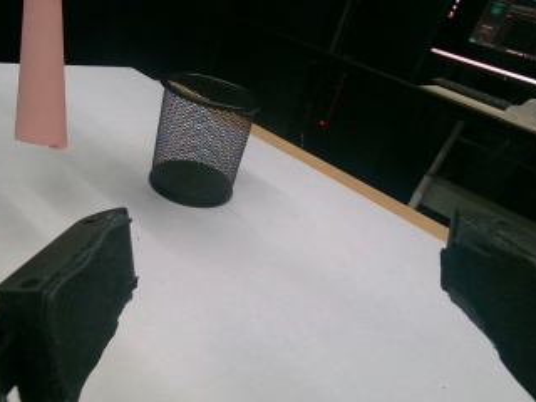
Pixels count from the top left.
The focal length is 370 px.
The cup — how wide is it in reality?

approximately 7.8 centimetres

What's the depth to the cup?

approximately 30.3 centimetres

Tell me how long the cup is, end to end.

approximately 12.5 centimetres

